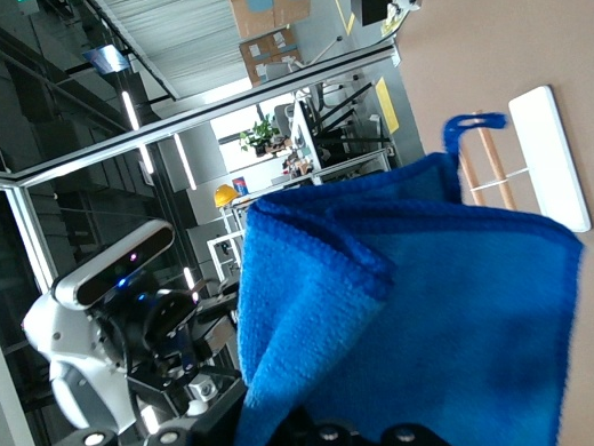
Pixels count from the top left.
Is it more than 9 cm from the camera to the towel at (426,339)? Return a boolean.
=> true
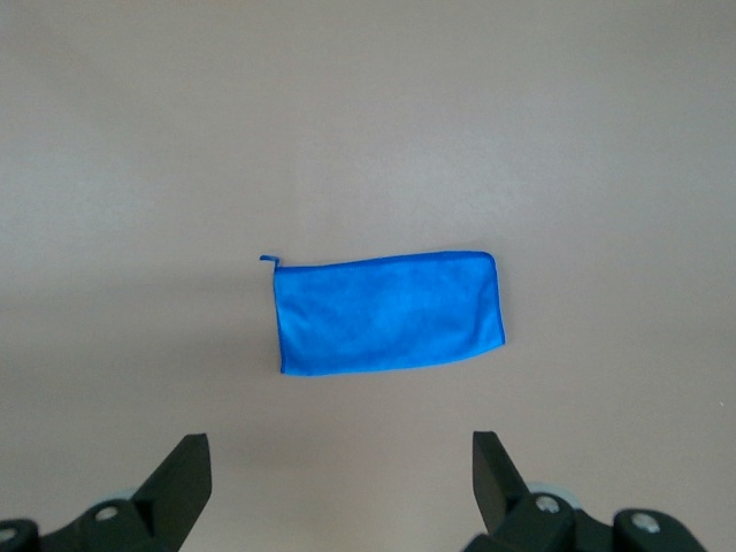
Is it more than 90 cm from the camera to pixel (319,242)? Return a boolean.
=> false
